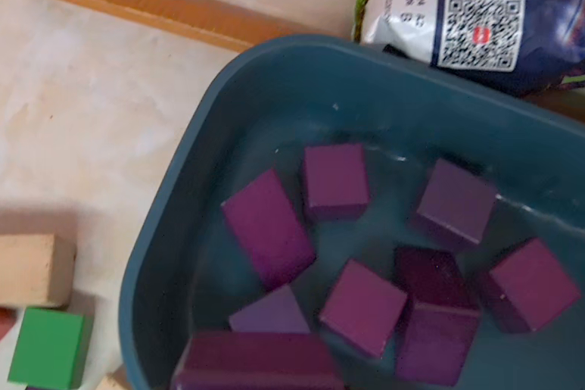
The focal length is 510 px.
- For a person standing where the camera is and facing the same way, which hand, right or left, is nearer to the green block at <47, 363>?
- Left
- Left or right: which direction should I push the green block at <47, 363> to widen its gap from the photo's centre line?
- Left
